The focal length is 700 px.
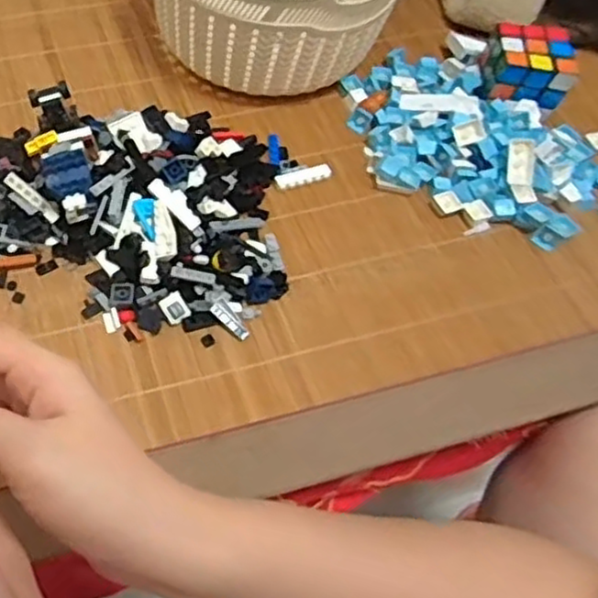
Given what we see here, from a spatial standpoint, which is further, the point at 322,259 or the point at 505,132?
the point at 505,132

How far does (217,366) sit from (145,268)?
0.087 metres

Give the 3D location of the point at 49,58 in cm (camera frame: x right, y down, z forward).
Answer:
(-22.9, -22.4, 60.8)

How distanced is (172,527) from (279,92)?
1.427 feet

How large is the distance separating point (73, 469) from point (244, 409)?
23.1cm

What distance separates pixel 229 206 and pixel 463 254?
18.8cm

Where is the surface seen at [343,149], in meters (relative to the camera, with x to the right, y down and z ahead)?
(0.035, -0.129, 0.623)

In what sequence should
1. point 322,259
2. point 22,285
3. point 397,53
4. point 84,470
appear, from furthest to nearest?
point 397,53 > point 322,259 > point 22,285 > point 84,470

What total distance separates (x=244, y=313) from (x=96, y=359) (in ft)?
0.372

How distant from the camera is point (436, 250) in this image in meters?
0.593

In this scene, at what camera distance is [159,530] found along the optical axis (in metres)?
0.274

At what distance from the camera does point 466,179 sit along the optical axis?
2.035 feet

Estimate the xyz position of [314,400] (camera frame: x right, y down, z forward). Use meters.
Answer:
(0.006, 0.068, 0.503)

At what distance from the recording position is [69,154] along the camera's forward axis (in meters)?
0.483

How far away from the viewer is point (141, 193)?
0.524 meters

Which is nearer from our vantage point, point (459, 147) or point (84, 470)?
point (84, 470)

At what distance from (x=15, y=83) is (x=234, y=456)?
1.255 ft

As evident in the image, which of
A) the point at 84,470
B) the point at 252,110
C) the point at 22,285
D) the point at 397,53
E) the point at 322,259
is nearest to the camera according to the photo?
the point at 84,470

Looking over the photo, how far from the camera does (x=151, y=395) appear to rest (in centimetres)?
47.7

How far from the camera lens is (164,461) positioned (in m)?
0.449

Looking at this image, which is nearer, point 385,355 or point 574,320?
point 385,355

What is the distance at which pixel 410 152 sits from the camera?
62.6cm

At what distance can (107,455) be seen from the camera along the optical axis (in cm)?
27.2
